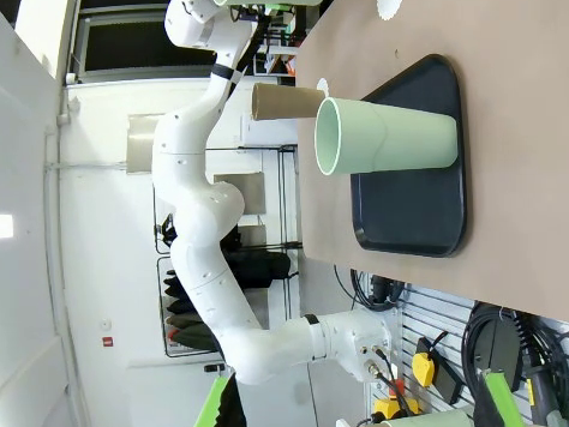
Question: gripper aperture needed for the cup at (360, 136)?
Answer: approx. 2.8 in

Question: Quick question, how long is the cup at (360, 136)?
Answer: approx. 6.7 in

Question: Compute the depth of the cup at (360, 136) in camera coordinates.
Answer: approx. 17.3 in

